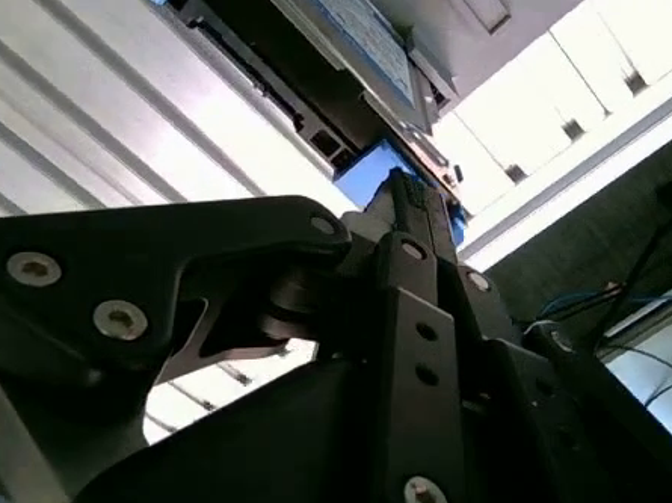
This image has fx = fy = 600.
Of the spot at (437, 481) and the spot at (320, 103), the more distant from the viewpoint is the spot at (320, 103).
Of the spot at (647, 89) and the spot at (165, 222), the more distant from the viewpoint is the spot at (647, 89).
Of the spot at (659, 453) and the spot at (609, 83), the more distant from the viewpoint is the spot at (609, 83).
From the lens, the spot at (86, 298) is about three inches away.
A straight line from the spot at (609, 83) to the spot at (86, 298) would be twelve inches long.
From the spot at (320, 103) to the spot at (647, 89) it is nine inches.
